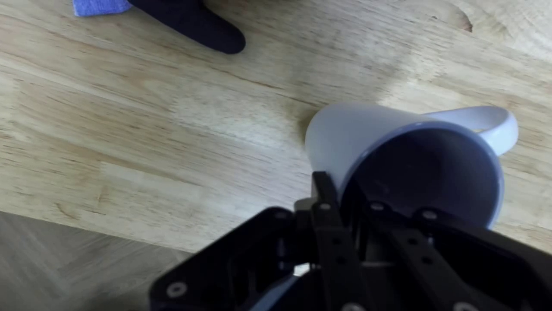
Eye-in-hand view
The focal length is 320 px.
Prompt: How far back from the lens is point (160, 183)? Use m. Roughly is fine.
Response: It's 0.29 m away.

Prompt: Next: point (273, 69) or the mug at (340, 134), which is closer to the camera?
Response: Going with the mug at (340, 134).

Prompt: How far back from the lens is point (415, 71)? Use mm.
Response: Close to 284 mm.

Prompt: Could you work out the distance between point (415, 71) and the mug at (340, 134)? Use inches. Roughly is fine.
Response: They're about 6 in apart.

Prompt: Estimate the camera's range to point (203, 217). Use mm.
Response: I'd estimate 304 mm.

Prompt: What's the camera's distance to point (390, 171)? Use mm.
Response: I'd estimate 237 mm.

